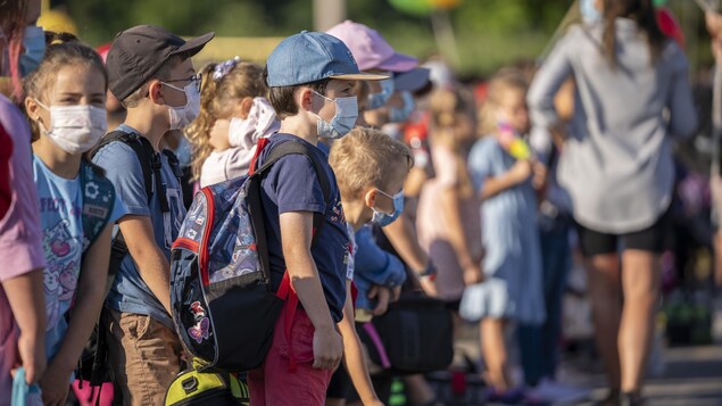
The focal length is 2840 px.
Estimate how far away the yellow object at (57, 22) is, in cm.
1886.4
